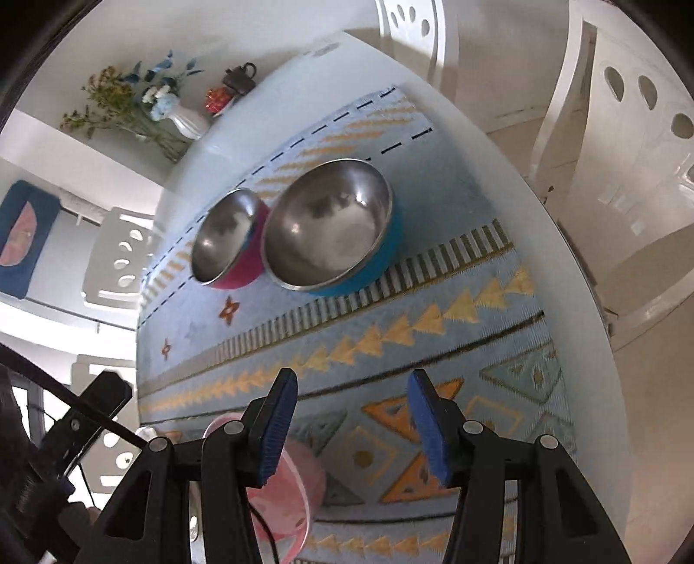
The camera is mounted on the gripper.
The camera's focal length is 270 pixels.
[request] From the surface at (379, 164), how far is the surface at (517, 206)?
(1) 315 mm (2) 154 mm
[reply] (2) 154 mm
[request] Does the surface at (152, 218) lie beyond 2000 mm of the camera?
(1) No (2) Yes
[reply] (1) No
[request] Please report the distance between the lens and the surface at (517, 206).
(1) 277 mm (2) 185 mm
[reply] (2) 185 mm
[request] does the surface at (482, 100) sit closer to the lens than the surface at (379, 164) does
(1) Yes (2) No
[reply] (2) No
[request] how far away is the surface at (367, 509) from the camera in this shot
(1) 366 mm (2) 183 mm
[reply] (2) 183 mm
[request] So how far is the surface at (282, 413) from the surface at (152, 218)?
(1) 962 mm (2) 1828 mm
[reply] (1) 962 mm
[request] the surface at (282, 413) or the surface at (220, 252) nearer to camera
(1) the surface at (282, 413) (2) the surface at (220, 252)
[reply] (1) the surface at (282, 413)
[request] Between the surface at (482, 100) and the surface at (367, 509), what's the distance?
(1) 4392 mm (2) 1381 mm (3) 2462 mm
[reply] (2) 1381 mm
